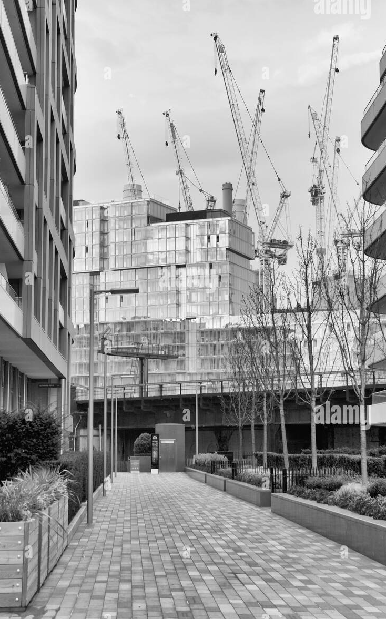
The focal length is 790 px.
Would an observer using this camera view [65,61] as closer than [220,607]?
No

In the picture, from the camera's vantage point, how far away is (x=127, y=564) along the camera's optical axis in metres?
13.2

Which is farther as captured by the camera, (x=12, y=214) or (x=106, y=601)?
(x=12, y=214)

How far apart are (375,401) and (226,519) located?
2636 cm

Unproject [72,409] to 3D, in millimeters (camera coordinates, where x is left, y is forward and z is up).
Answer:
(12082, 78614, -10000)

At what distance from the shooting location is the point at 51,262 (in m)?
38.0

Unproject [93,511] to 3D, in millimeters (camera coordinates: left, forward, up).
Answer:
(2984, 23541, -6045)

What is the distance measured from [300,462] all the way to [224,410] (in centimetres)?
3810

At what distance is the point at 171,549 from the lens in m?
15.1

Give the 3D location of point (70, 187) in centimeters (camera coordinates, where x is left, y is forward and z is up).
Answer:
(766, 4889, 761)

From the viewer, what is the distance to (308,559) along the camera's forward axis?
1397 centimetres

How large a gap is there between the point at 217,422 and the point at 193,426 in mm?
2717

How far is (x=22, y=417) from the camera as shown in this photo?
17.6 metres

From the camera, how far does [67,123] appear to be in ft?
157

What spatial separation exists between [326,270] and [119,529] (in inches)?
497

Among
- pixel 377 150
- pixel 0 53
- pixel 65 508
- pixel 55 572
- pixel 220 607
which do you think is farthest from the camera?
pixel 377 150

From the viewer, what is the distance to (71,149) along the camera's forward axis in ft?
164

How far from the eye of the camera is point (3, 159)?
2794 cm

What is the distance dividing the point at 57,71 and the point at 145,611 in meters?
36.1

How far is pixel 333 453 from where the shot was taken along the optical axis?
38359 mm

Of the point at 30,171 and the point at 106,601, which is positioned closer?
the point at 106,601

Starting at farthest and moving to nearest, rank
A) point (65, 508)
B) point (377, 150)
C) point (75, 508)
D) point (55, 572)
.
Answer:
point (377, 150), point (75, 508), point (65, 508), point (55, 572)

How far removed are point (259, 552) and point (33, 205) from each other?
755 inches
